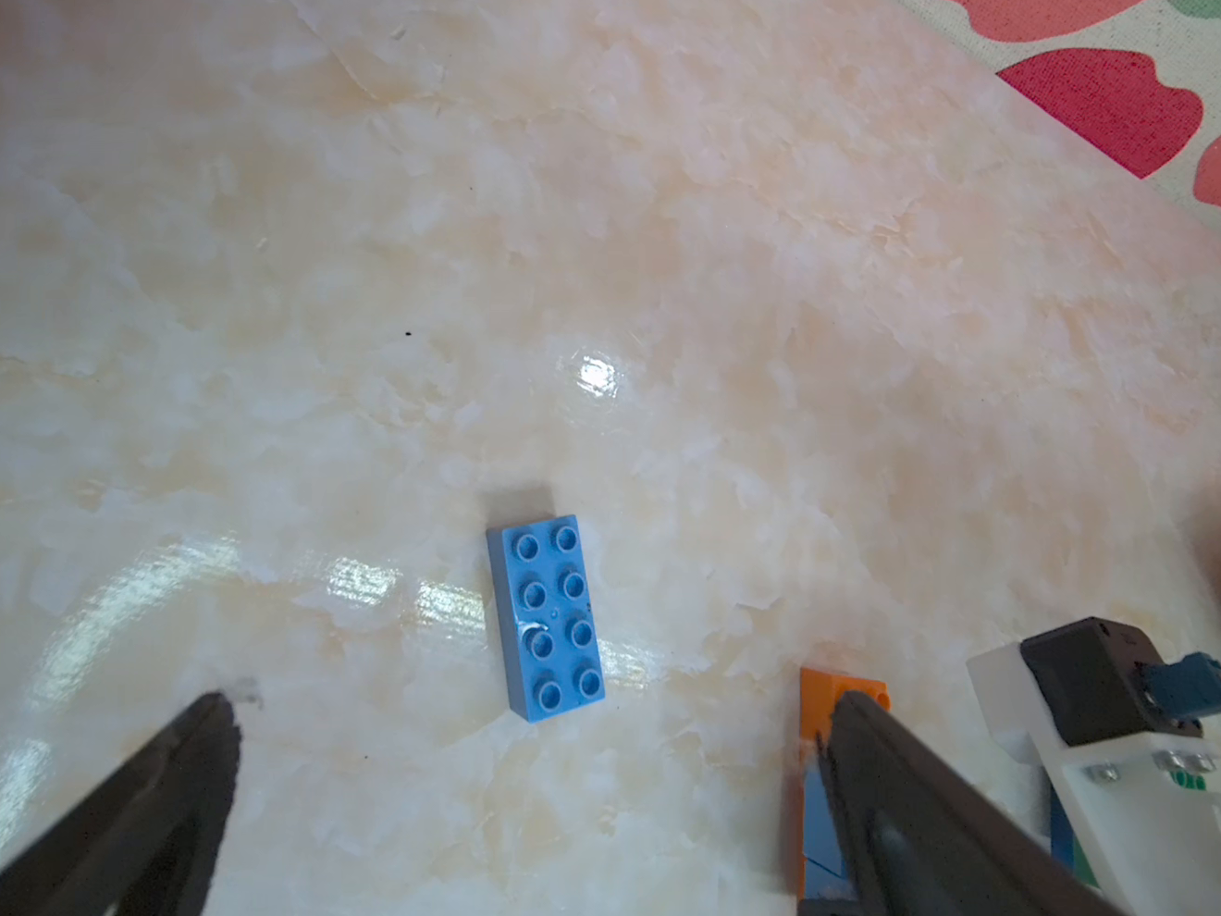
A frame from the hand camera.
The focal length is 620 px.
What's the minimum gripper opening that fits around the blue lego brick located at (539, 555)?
3.4 cm
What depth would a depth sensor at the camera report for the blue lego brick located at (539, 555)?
23.2 cm
